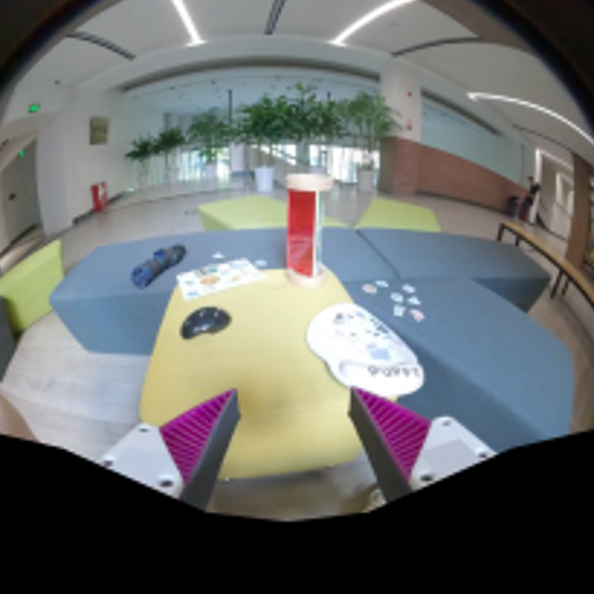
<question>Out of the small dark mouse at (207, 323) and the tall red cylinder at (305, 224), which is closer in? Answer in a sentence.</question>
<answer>In the comparison between the small dark mouse at (207, 323) and the tall red cylinder at (305, 224), the closer to the camera is the small dark mouse.</answer>
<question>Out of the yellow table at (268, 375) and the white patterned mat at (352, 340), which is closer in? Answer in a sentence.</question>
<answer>In the comparison between the yellow table at (268, 375) and the white patterned mat at (352, 340), the closer to the camera is the yellow table.</answer>
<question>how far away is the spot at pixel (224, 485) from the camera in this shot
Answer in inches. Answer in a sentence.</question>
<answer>The depth of the spot at pixel (224, 485) is 21.3 inches.</answer>
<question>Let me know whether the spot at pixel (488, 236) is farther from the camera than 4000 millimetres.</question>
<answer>no</answer>
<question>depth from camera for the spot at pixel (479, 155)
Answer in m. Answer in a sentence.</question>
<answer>The spot at pixel (479, 155) sits 4.850 metres from the camera.</answer>
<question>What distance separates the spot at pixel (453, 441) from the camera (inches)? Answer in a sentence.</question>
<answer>From where the picture was taken, the spot at pixel (453, 441) is about 3.0 inches away.</answer>
